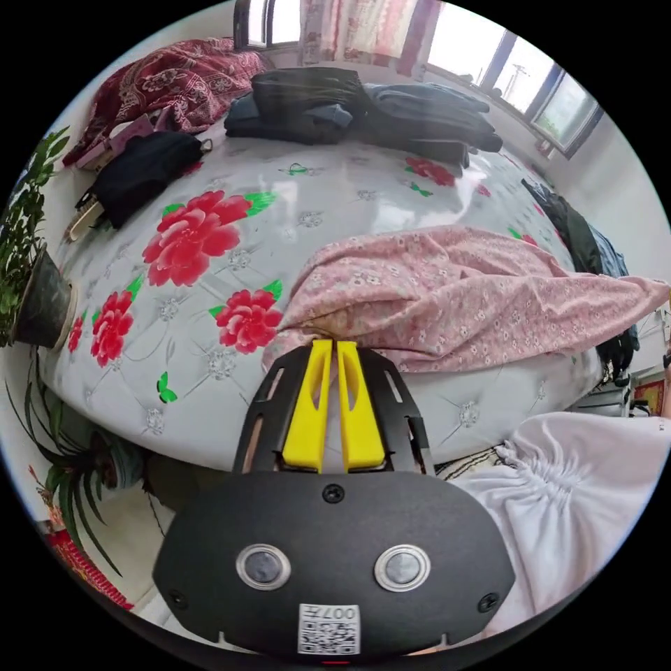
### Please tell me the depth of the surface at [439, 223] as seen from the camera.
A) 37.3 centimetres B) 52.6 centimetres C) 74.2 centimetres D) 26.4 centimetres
D)

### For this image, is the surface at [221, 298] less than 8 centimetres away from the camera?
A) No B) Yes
A)

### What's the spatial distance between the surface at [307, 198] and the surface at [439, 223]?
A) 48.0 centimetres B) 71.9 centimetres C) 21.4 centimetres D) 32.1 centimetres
C)

